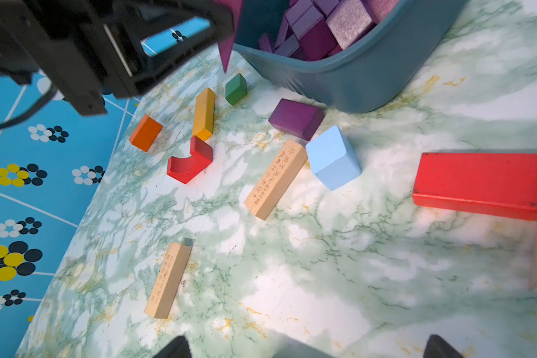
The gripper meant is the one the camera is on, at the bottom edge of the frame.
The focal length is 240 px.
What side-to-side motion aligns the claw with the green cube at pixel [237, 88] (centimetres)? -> Left: 8.8 cm.
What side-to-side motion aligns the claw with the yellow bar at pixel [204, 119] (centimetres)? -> Left: 14.2 cm.
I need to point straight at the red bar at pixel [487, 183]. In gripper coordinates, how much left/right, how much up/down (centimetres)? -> Right: 10.0 cm and up: 4.2 cm.
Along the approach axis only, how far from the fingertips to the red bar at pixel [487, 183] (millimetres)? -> 62 mm.
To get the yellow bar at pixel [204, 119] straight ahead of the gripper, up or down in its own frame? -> Up.
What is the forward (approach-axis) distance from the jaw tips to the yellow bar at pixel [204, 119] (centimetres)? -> 30.2 cm.
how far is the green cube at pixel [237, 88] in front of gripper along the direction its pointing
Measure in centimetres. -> 29.8 cm.
